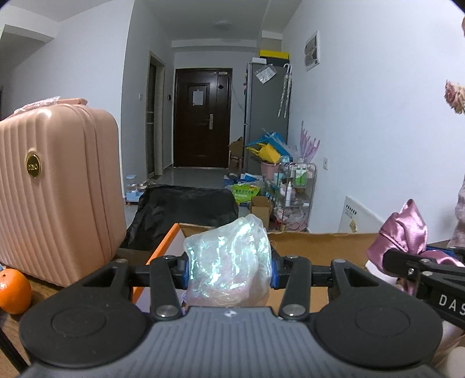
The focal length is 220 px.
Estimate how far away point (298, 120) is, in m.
2.218
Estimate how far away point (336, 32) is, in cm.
111.8
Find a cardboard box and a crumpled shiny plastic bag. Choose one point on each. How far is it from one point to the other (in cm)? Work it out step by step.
Cardboard box: pixel (317, 247), depth ≈ 29.3 cm
Crumpled shiny plastic bag: pixel (230, 259), depth ≈ 11.2 cm
Gap in the image plane ≈ 13.2 cm
Depth gap = 29.3 − 11.2 = 18.1 cm
Distance = √(gap in the image plane² + depth gap²) = √(13.2² + 18.1²) = 22.4 cm
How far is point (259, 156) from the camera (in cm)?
248.7
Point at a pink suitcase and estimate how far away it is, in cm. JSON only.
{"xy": [55, 186], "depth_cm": 16.2}
